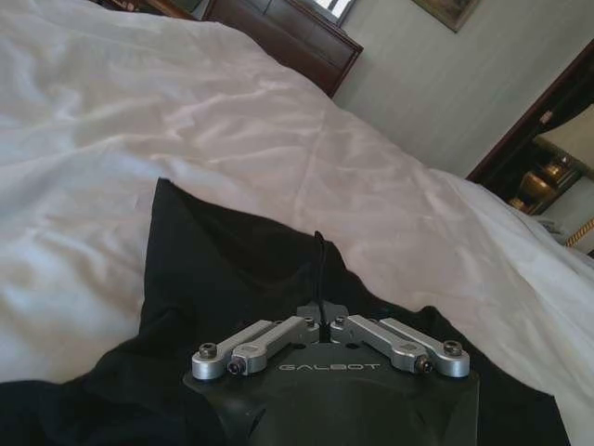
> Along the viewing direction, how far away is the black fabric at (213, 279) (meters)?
0.275 meters.
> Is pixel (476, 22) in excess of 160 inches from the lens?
No.
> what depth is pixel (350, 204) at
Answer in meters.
0.595 meters.
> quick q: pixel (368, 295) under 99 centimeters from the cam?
Yes.
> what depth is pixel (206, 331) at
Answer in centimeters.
25.0 centimeters.
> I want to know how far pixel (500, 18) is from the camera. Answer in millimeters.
2973 millimeters.
